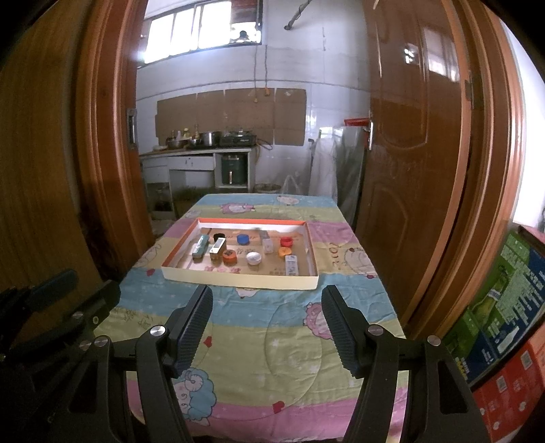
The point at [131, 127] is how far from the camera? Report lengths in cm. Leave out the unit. 35.7
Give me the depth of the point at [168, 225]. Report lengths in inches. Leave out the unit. 56.8
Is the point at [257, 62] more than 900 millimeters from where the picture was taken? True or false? true
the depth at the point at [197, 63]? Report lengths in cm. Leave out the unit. 176.0
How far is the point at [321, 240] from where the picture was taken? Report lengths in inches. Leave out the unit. 20.9
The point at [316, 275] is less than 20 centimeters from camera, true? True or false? false
